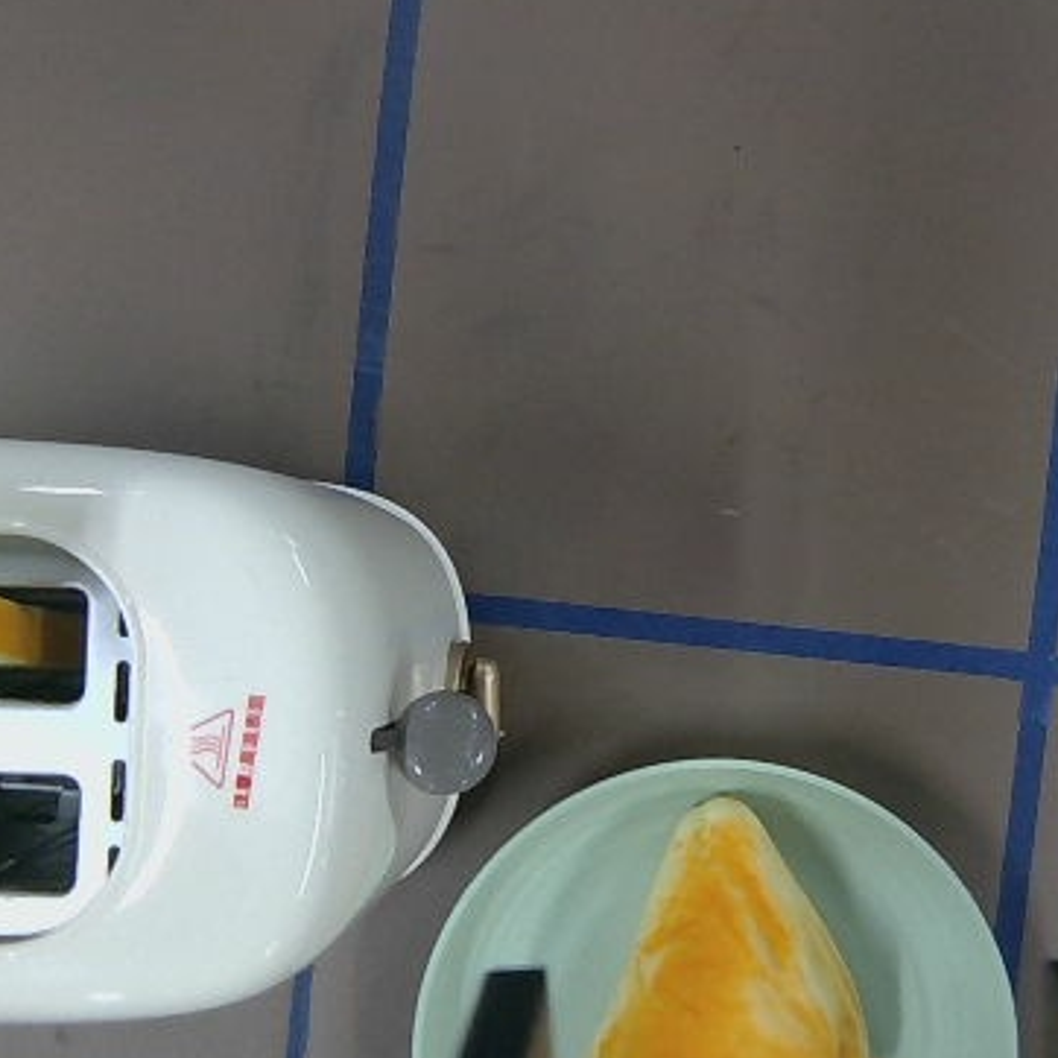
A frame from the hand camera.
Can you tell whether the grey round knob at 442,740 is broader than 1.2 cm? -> Yes
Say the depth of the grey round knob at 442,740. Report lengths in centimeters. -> It's about 31.9 cm away.
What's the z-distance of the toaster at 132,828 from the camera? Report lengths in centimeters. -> Depth: 29.6 cm.
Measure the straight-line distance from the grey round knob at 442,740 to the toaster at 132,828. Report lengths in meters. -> The distance is about 0.069 m.
